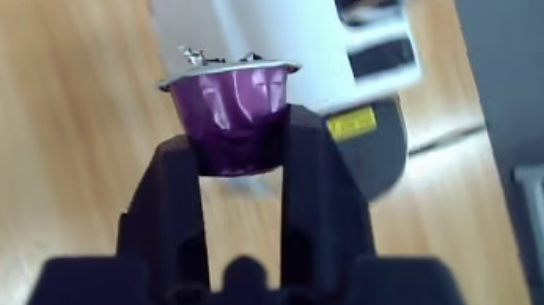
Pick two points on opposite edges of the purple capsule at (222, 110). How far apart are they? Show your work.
True span ≈ 2.7 cm
Opposite edges: (212, 175), (230, 65)
Apparent span = √((230 - 212)² + (175 - 65)²) = 111 px
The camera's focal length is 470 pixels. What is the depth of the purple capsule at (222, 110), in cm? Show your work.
Distance from the camera = focal length · true span / apparent span = 470 · 2.7 / 111 = 11.4 cm
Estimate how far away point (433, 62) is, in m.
0.602
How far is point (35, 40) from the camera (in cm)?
39.5
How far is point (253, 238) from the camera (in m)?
0.473
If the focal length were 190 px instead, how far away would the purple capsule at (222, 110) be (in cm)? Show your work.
Distance from the camera = focal length · true span / apparent span = 190 · 2.7 / 111 = 4.6 cm
